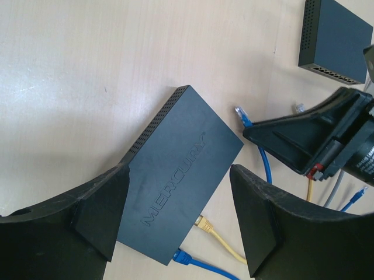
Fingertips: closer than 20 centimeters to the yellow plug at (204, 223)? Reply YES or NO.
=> YES
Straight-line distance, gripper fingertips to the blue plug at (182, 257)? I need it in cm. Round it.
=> 15 centimeters
